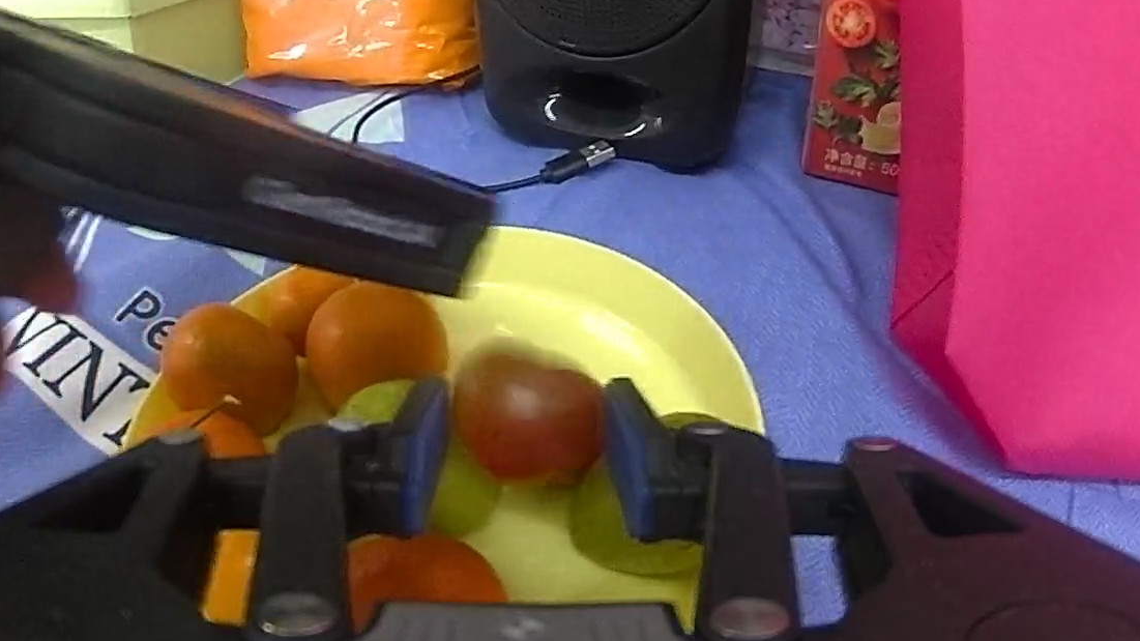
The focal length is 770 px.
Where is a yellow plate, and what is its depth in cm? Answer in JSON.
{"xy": [566, 295], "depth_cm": 26.1}
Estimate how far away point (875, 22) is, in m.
0.274
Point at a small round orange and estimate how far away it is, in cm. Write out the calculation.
Pixel: (371, 333)
Opposite edges: (307, 361), (437, 314)
Apparent span = sqrt((437 - 307)**2 + (361 - 314)**2) = 138 px
True span ~ 4.0 cm
Distance from the camera = focal length * true span / apparent span = 770 * 4.0 / 138 = 22.3 cm
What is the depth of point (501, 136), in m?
0.373
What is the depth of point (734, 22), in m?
0.296
